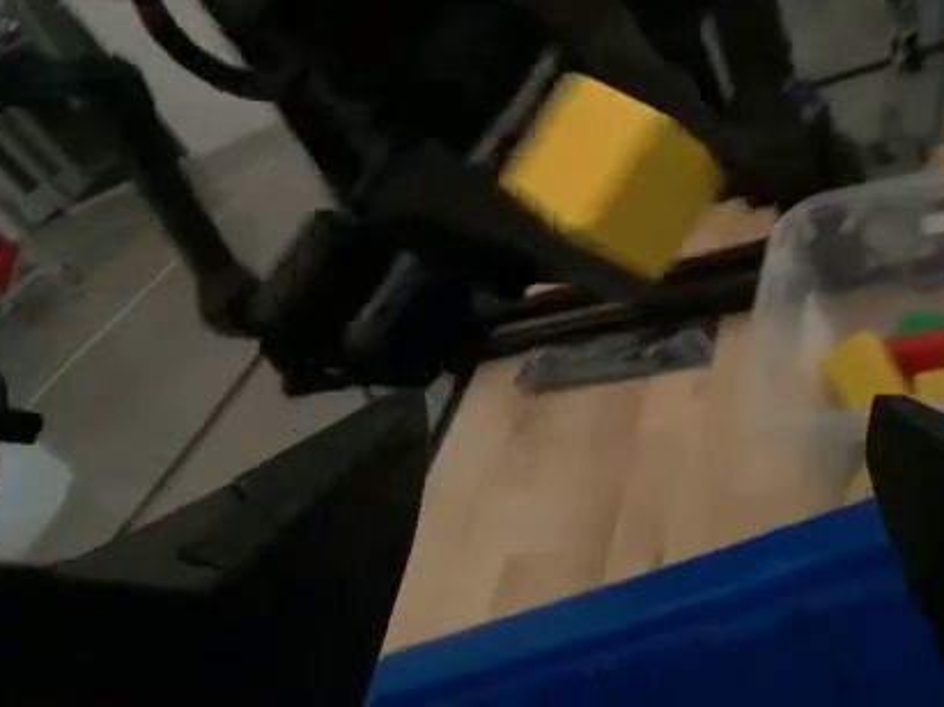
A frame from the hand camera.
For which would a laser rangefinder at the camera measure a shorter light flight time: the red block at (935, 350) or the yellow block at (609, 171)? the yellow block
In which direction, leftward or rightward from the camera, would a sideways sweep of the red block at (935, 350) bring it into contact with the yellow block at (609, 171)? leftward
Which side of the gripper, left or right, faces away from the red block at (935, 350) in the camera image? left
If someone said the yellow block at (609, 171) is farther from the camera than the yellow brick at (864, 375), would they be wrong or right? wrong
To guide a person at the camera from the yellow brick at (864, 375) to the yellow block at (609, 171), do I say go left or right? left
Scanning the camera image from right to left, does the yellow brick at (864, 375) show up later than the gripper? no
